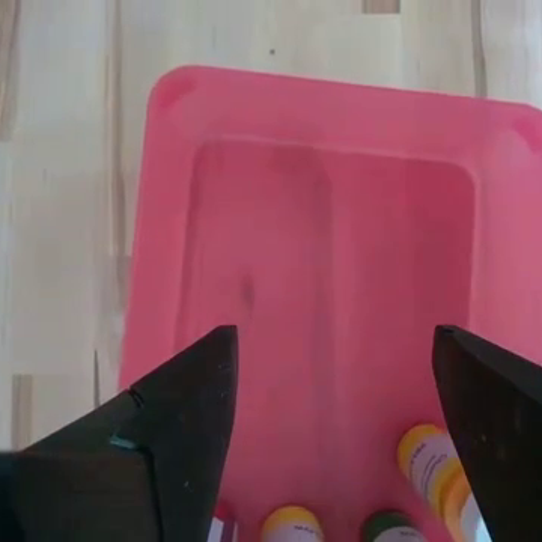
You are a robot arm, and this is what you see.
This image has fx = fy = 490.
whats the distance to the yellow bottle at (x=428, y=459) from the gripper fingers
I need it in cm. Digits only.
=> 15.4
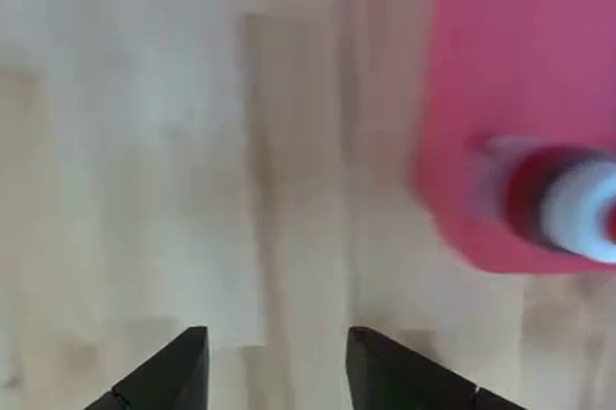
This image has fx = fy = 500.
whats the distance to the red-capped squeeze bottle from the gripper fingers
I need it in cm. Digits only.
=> 10.3
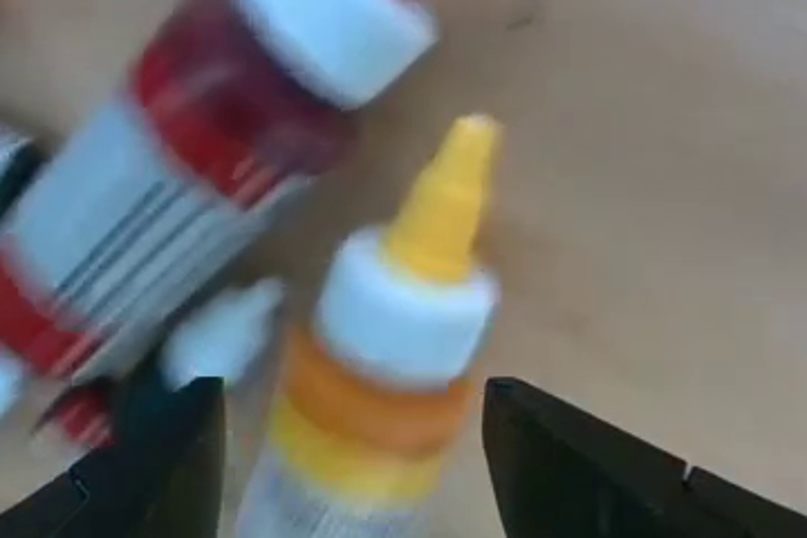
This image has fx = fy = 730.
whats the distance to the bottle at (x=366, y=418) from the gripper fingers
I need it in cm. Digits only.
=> 0.5
